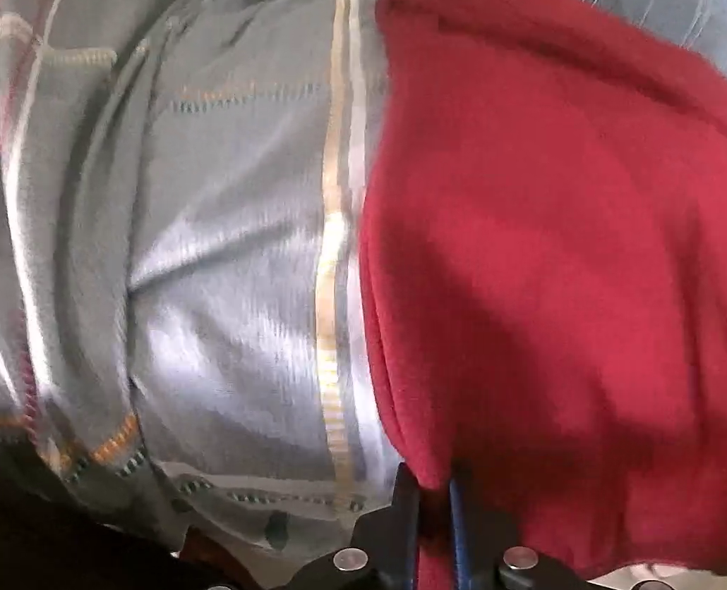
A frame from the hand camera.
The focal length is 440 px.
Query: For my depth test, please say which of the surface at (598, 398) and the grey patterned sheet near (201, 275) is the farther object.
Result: the grey patterned sheet near (201, 275)
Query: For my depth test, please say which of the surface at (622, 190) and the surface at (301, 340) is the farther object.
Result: the surface at (622, 190)
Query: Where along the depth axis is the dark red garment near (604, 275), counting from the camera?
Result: 5.6 inches
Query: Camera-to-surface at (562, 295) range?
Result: 5.4 inches
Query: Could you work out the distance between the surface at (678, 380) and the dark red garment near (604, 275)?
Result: 1.9 inches
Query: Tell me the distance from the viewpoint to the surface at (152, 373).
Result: 5.5 inches
